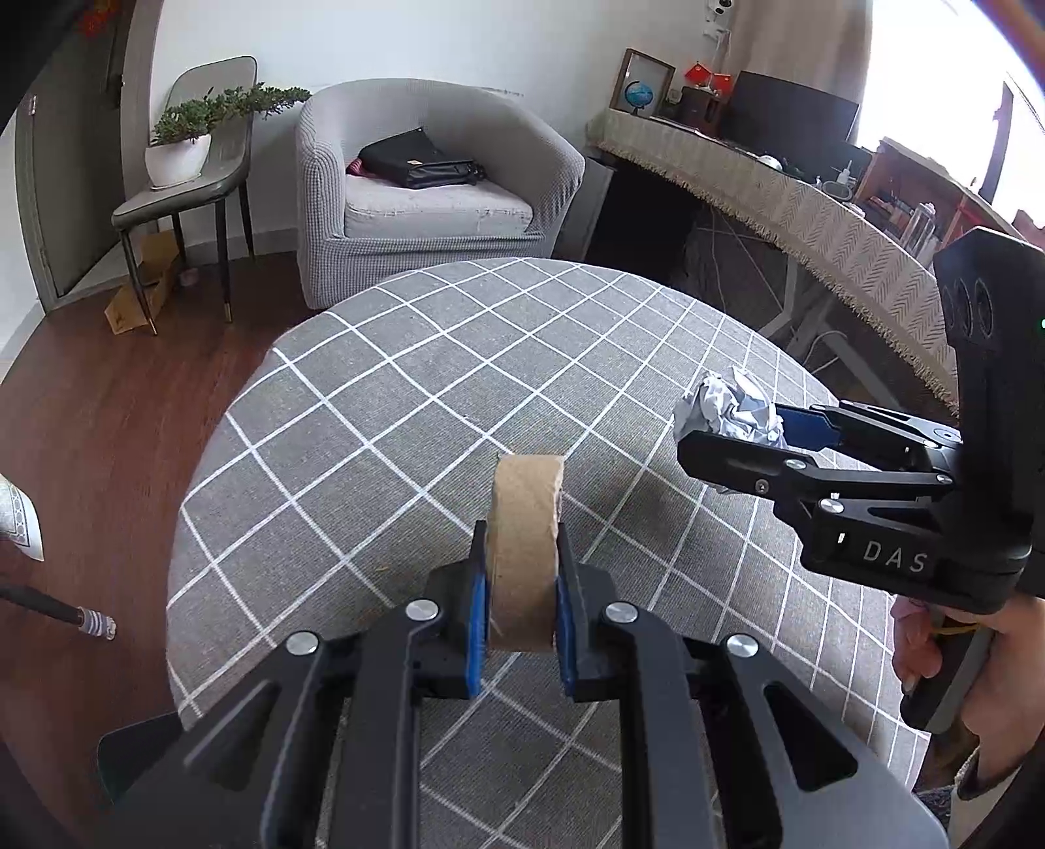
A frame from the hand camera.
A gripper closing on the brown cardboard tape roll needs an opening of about 1.7 centimeters.
